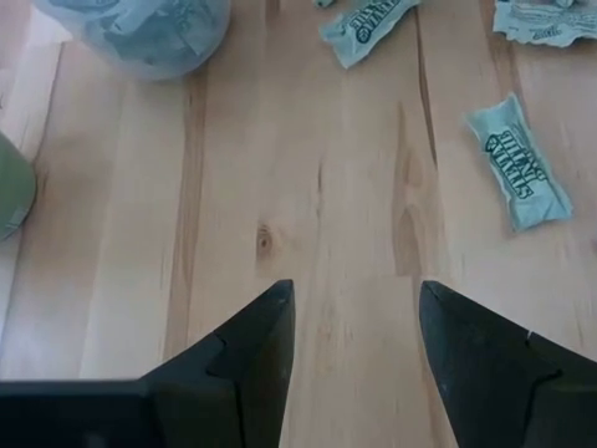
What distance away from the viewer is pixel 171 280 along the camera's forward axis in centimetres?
20.1

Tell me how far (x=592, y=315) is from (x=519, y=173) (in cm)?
6.3

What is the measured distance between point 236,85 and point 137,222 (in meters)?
0.09

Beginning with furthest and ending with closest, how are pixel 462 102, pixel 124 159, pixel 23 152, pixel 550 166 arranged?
pixel 23 152 > pixel 124 159 > pixel 462 102 > pixel 550 166

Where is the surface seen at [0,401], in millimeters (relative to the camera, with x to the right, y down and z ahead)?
(-26, 15, 36)

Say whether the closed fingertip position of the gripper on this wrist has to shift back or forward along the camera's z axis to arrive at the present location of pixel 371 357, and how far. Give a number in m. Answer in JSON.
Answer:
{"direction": "forward", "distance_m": 0.056}

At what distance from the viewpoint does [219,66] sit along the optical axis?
0.780 ft

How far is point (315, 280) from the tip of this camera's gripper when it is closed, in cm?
7.4

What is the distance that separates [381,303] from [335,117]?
97 millimetres

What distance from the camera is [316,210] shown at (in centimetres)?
19.3

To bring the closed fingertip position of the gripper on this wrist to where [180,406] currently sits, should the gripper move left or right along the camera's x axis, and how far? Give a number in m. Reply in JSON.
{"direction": "left", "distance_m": 0.028}

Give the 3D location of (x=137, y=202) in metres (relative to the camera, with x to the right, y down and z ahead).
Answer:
(-0.086, -0.012, 0.221)

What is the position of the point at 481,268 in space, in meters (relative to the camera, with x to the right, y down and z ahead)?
(0.077, 0.019, 0.165)

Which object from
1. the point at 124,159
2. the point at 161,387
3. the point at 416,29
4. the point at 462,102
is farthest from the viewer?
the point at 124,159

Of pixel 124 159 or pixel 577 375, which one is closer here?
pixel 577 375

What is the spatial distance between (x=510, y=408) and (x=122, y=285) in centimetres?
18.9

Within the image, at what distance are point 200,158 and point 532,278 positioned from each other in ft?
0.56

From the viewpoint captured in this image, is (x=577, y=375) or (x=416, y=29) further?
(x=416, y=29)

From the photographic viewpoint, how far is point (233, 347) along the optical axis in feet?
0.23

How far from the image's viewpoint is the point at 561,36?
18.4 cm

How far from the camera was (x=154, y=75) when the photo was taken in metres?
0.23

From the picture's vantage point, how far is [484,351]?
0.07 metres

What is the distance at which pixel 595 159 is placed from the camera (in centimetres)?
16.7

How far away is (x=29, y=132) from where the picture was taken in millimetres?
259

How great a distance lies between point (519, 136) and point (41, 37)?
310 mm

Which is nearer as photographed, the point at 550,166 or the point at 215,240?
the point at 550,166

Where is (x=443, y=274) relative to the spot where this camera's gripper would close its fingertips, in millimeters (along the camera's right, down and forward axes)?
(45, 1, 60)
